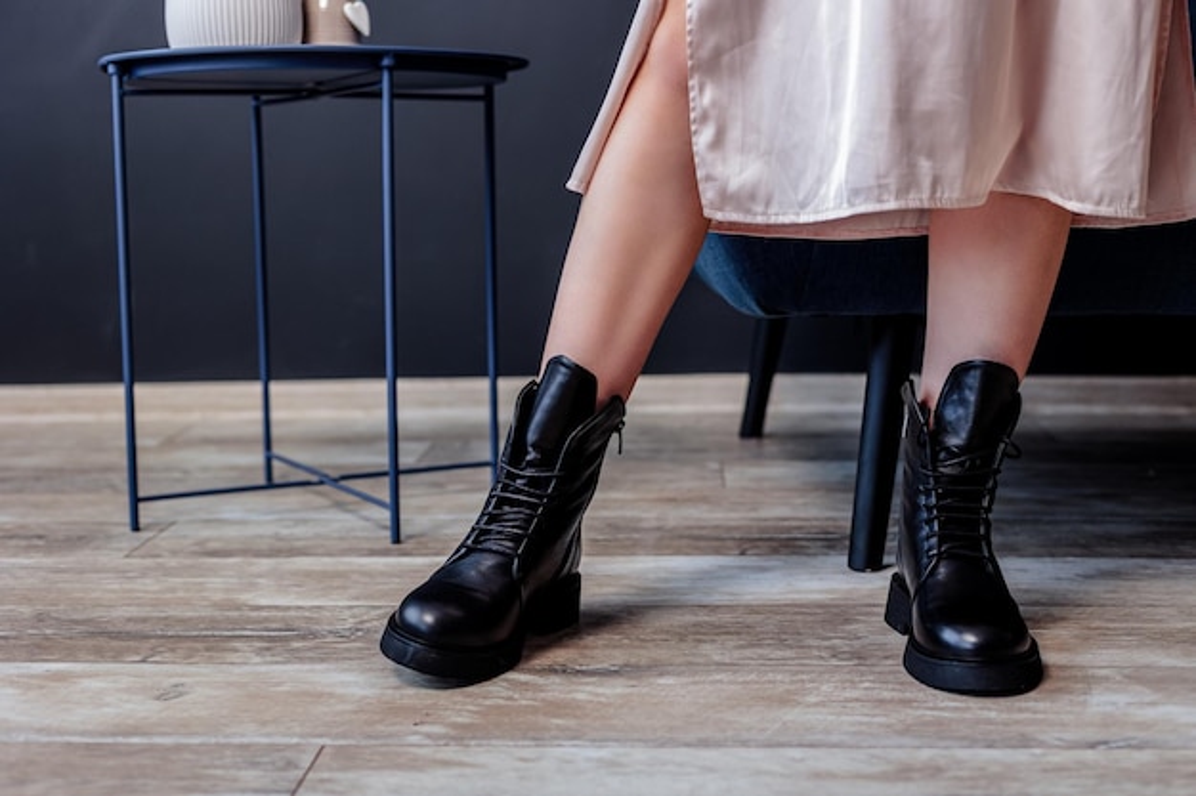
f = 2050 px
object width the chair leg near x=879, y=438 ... 0.04 m
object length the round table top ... 0.40 m
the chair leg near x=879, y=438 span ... 0.23 m
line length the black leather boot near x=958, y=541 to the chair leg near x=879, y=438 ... 0.23 m
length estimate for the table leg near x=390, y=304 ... 0.45 m
